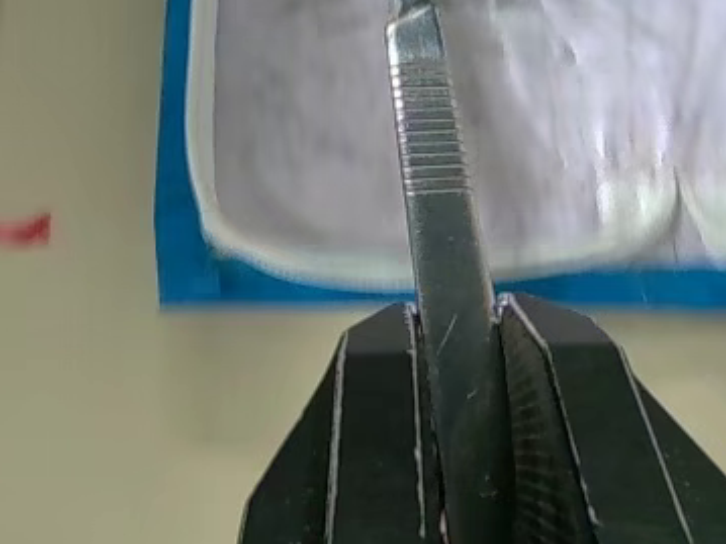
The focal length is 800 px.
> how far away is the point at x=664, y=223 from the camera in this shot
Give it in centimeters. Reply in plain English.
It's about 14.2 cm away.
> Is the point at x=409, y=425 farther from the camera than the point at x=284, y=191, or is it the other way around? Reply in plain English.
I think the point at x=284, y=191.
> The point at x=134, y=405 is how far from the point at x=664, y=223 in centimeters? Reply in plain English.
They're about 10.0 cm apart.
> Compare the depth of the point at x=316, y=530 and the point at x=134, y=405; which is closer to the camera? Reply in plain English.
The point at x=316, y=530 is closer to the camera.
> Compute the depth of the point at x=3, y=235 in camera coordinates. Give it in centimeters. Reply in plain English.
Its depth is about 13.9 cm.
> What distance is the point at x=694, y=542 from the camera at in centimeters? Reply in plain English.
The camera is 6.0 cm from the point at x=694, y=542.
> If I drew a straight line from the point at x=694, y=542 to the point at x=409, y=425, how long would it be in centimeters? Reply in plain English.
Best guess: 2.4 cm.
